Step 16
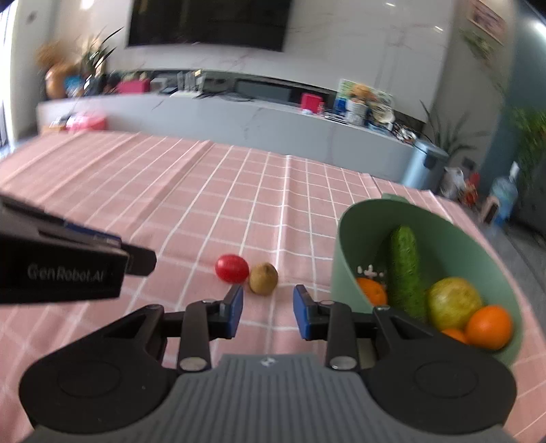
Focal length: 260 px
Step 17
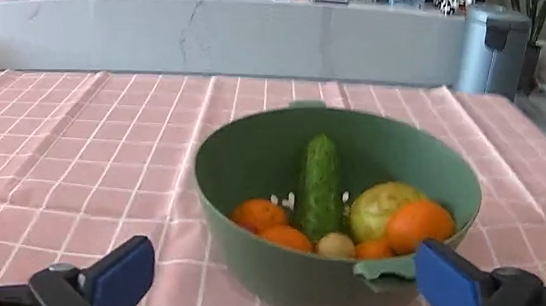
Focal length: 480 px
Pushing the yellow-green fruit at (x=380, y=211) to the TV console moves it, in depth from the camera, farther
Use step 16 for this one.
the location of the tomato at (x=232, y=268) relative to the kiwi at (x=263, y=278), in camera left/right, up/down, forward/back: 26 millimetres to the left, 7 millimetres up and 6 millimetres forward
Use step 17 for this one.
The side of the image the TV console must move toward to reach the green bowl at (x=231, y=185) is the right.
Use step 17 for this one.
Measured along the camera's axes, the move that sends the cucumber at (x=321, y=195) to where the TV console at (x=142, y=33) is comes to 587 millimetres to the left, 421 millimetres up and 1419 millimetres forward.
